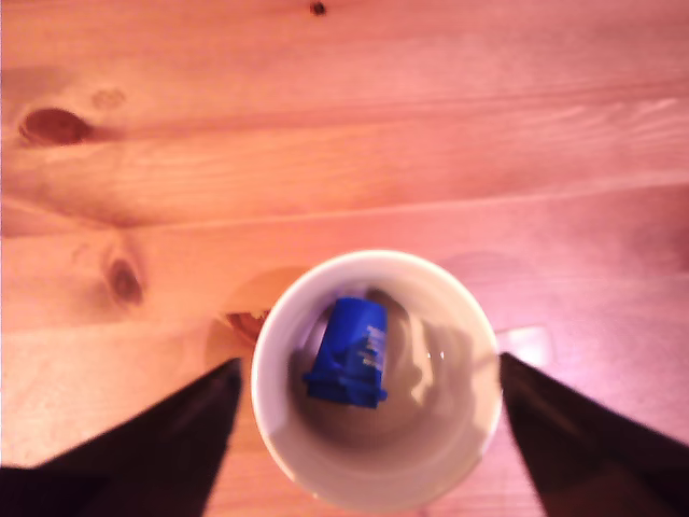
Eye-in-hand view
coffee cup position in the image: [447, 425]
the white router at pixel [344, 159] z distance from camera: No white router in view.
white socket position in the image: No white socket in view.
